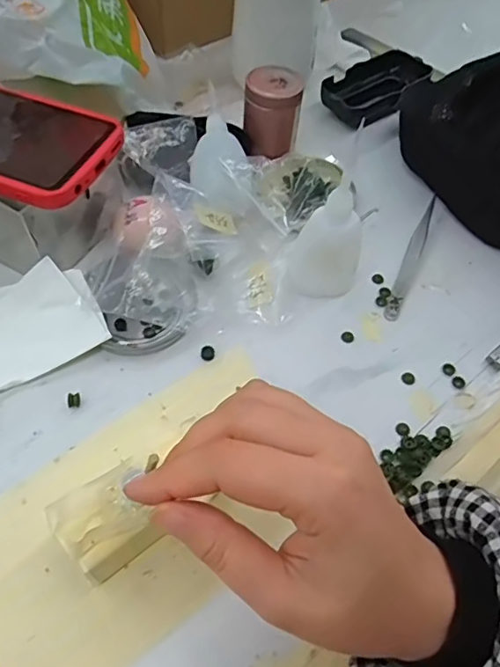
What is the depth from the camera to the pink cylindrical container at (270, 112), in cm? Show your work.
Edge pixels: (278, 66), (263, 156)
Physical span across the line of sight ≈ 7.3 cm
Span in the image = √((278 - 263)² + (156 - 66)²) = 91 px
Focal length ≈ 530 px
Depth = focal length · physical span / span in the image = 530 · 7.3 / 91 = 42.5 cm
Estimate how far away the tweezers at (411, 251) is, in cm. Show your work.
Edge pixels: (435, 196), (389, 321)
Physical span across the line of sight ≈ 9.8 cm
Span in the image = √((435 - 389)² + (321 - 196)²) = 133 px
Depth = focal length · physical span / span in the image = 530 · 9.8 / 133 = 39.1 cm
